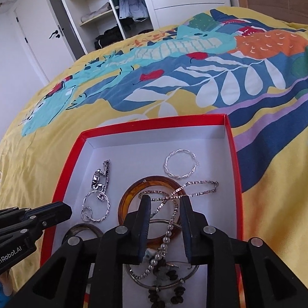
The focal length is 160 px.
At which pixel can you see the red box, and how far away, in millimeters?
[231,149], 136 millimeters

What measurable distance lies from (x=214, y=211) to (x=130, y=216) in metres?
0.084

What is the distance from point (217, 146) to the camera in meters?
0.172

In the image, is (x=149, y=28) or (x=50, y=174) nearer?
(x=50, y=174)

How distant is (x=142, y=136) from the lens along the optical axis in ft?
0.669

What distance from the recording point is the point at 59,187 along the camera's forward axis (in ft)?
0.573

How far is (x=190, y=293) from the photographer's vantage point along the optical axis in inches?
3.73

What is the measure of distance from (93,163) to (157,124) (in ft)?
0.378

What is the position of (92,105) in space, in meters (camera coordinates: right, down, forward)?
(-0.144, -0.113, 0.335)

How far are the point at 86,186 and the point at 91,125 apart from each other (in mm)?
126

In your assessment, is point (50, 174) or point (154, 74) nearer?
point (50, 174)

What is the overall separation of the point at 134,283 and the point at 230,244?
113 mm

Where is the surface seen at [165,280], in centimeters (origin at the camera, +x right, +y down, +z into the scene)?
(0.8, 11.2, 10.6)

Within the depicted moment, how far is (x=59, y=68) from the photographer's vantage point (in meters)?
1.568

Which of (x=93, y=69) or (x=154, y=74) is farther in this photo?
(x=93, y=69)

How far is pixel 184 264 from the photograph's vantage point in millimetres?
113

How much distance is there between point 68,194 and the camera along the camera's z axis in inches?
7.33

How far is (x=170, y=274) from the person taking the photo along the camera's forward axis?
108mm

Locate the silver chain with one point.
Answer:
(182, 190)
